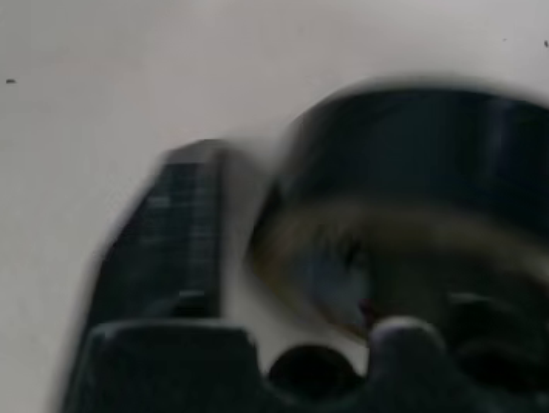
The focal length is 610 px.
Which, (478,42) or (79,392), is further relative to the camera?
(478,42)

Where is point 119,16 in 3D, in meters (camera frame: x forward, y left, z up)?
(0.102, 0.027, 0.033)

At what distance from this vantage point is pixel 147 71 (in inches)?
3.97

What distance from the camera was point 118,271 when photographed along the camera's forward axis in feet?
0.242

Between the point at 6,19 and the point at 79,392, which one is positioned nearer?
the point at 79,392

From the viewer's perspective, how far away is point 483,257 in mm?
76

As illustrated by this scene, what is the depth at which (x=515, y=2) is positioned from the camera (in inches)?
4.05

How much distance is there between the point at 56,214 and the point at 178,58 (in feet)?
0.108

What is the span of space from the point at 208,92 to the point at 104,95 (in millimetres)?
18

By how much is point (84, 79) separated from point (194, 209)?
0.115 ft

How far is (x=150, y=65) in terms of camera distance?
0.331ft

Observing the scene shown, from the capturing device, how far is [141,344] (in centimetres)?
6.2

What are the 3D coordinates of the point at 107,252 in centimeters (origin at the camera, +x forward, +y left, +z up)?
(8.1, 2.2, -0.6)

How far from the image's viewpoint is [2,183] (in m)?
0.099

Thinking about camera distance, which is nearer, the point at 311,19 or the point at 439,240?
the point at 439,240

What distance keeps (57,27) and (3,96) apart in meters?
0.015

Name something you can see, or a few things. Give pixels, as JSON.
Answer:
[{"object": "tape roll", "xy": [464, 184]}]

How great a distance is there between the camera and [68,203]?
9.9 centimetres
